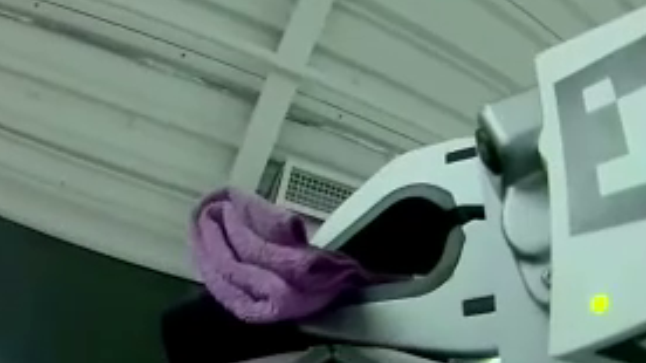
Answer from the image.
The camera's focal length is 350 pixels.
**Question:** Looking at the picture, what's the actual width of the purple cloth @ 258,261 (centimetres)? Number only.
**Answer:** 4.5

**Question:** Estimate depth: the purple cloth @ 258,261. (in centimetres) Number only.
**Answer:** 12.9

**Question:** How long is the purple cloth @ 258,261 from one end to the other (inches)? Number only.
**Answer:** 2.7

